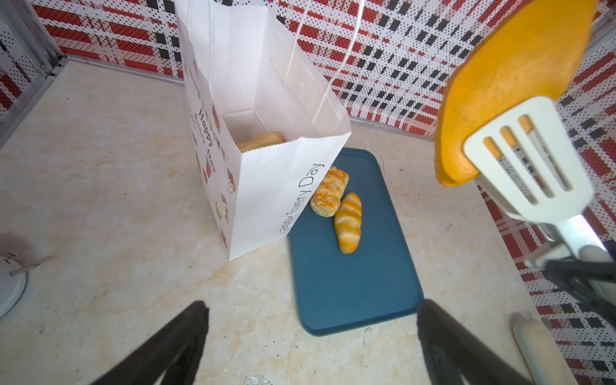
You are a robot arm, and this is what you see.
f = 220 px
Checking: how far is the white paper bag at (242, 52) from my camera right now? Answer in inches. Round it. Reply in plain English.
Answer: The camera is separated from the white paper bag at (242, 52) by 12 in.
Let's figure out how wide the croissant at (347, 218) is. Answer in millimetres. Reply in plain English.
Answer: The estimated width of the croissant at (347, 218) is 56 mm.
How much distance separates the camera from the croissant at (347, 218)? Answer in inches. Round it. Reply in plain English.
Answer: Relative to the camera, the croissant at (347, 218) sits at a depth of 17 in.
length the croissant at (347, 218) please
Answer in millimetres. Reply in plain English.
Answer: The length of the croissant at (347, 218) is about 122 mm.
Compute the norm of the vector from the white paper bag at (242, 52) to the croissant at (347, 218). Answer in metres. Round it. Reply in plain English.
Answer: Measured in 3D, the distance from the white paper bag at (242, 52) to the croissant at (347, 218) is 0.32 m.
